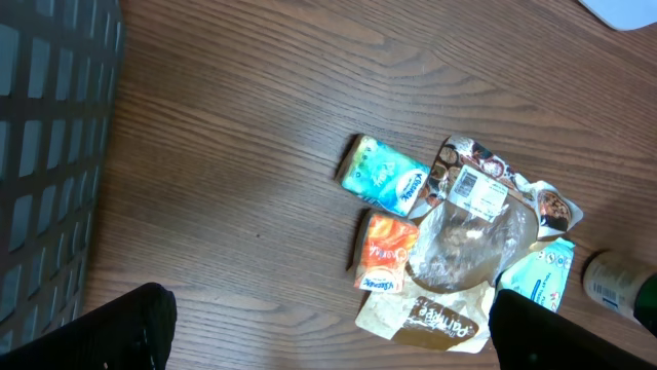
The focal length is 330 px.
What's the spacing between the jaw tips and the white barcode label at (477, 194)?
Options: 58.2 cm | 27.3 cm

27.3 cm

